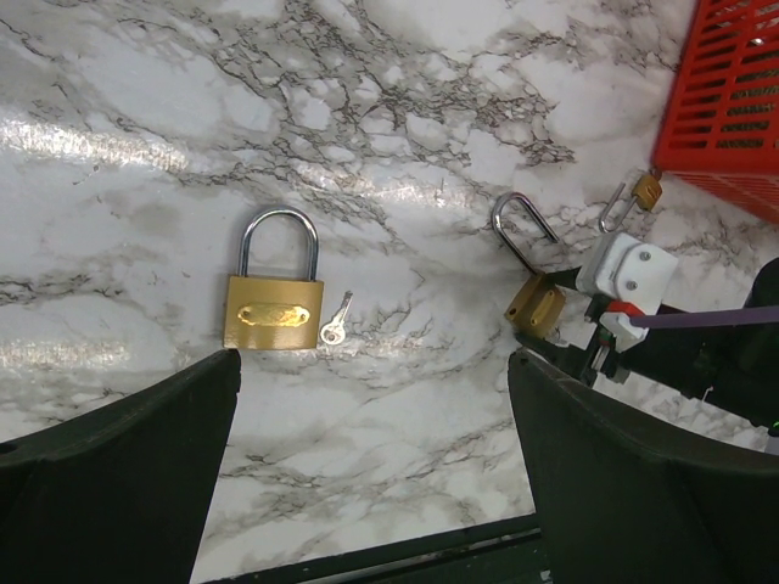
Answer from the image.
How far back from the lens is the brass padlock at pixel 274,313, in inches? 12.9 in.
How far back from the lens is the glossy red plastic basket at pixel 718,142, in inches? 16.9 in.
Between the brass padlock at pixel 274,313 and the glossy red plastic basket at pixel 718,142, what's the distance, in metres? 0.420 m.
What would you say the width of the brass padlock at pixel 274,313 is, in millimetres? 58 mm.
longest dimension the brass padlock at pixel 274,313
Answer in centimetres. 9.9 cm.
